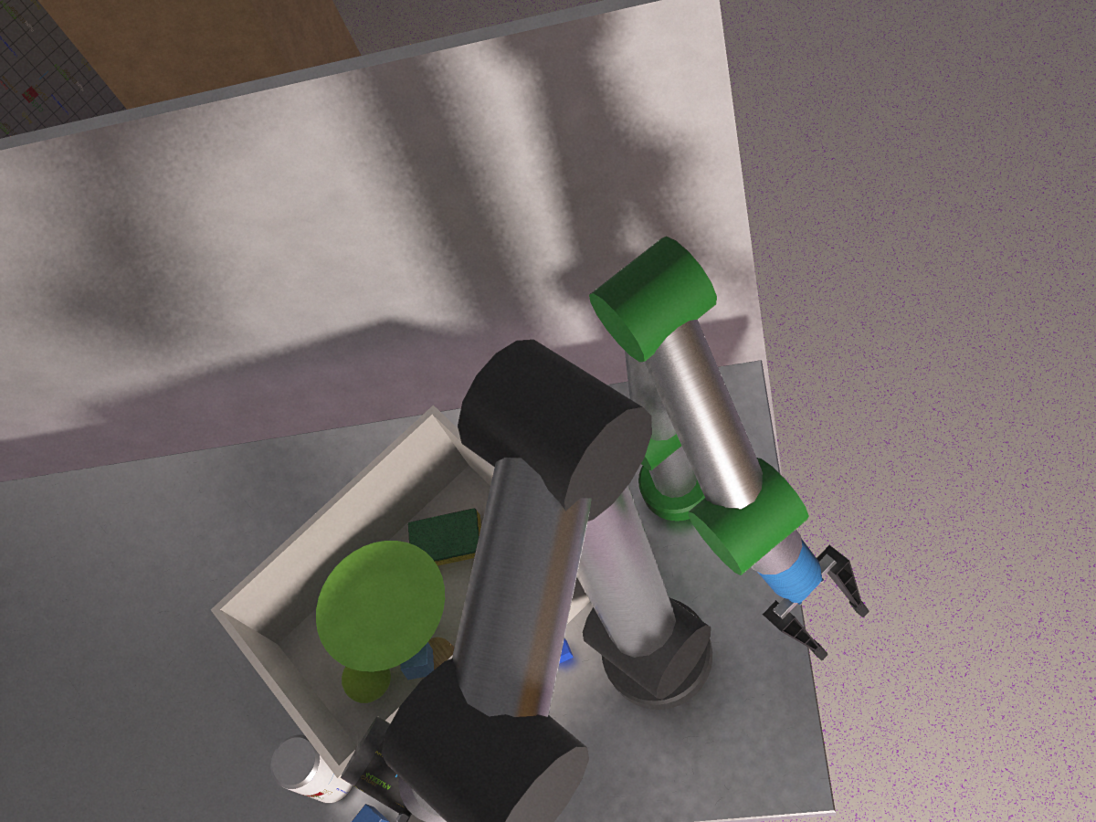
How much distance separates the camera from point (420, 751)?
797 mm

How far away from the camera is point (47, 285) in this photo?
1.54 metres

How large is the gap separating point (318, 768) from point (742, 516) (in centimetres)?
66.3

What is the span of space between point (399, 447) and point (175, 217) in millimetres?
423

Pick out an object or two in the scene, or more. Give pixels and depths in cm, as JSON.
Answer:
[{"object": "cube", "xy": [419, 664], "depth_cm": 141.4}, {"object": "can", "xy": [306, 771], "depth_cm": 133.9}]

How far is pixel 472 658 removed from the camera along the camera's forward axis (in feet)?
2.67

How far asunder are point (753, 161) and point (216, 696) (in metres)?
1.93

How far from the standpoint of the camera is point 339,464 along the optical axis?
1.69m

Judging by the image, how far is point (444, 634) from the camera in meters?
1.51

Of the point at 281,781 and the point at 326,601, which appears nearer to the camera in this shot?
the point at 281,781

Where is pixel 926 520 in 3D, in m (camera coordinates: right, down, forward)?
(0.792, 0.228, 2.255)

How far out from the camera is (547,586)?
822 millimetres

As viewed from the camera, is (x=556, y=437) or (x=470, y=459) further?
(x=470, y=459)

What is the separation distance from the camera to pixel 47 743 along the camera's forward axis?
1.58 meters

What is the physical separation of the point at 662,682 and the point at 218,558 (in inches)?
29.56

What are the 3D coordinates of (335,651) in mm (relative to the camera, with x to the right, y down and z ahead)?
(-283, 320, 1436)

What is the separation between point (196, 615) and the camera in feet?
5.32
